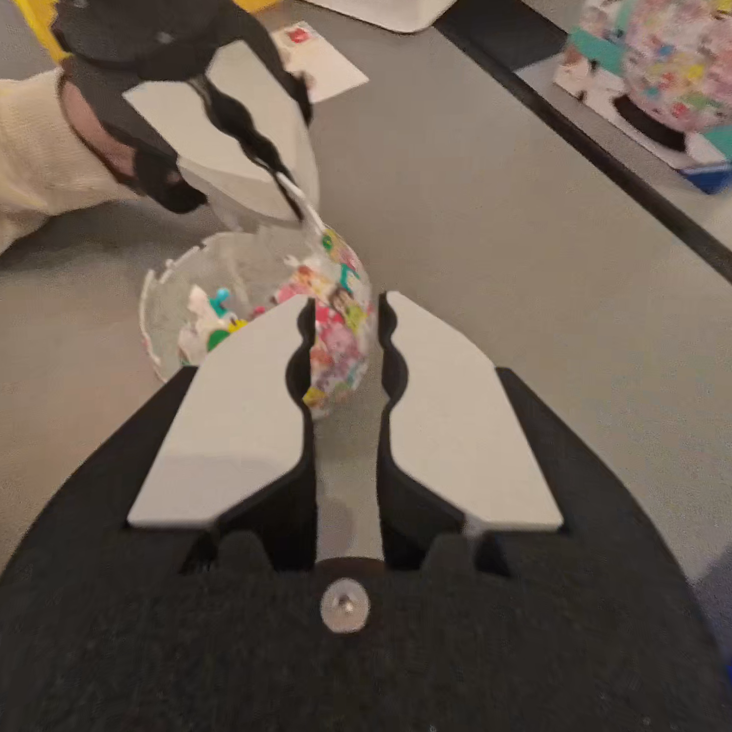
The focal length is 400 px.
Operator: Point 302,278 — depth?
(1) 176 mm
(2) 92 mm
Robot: (1)
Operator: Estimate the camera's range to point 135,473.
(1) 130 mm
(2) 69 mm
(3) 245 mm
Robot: (2)
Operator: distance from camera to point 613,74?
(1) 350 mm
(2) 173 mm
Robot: (1)
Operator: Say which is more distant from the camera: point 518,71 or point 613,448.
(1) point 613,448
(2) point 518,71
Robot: (2)
